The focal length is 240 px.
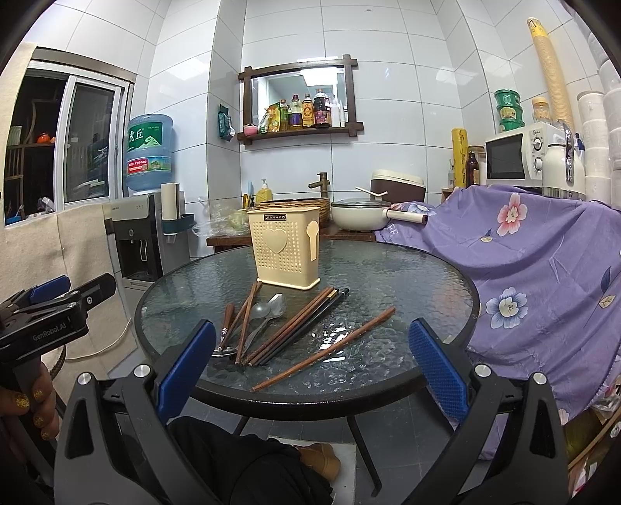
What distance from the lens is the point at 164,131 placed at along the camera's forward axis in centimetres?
92.2

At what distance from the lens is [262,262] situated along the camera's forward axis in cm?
50.5

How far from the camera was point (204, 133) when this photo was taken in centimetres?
103.4

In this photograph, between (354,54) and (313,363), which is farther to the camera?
(354,54)

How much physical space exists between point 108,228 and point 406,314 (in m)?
1.34

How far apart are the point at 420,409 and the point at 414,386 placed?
0.86 metres

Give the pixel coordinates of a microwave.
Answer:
[518,155]

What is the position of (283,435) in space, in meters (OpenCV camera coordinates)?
(-0.106, 0.742, 0.750)

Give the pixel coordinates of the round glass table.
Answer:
(389, 279)

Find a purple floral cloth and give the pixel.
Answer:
(543, 263)

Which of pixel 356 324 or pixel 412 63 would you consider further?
pixel 412 63

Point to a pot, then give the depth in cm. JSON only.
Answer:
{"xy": [359, 220], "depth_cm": 99.7}

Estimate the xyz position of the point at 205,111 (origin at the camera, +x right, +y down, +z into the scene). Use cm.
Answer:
(-54.2, -72.6, 100.1)

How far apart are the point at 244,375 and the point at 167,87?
155.4 cm

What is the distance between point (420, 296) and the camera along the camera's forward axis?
0.40 meters

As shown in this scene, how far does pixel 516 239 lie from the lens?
21.94 inches

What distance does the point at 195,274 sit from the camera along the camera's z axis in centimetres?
59.7

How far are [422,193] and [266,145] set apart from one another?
983 millimetres

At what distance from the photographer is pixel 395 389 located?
0.20 meters

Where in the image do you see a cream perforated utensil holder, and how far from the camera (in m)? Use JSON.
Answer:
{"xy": [286, 247], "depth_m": 0.465}

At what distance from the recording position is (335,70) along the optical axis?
1.21m

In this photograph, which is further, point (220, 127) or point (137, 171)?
point (220, 127)
